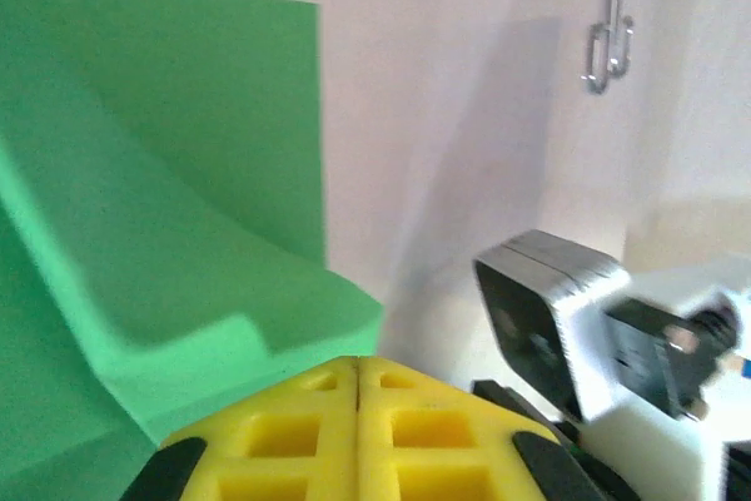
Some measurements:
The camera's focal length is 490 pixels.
jaw alignment to the paper at x=139, y=189 (cm; use signs: + is right and up) ... -3.8, +3.7
viewer distance to the paper at x=139, y=189 (cm) ... 8.4
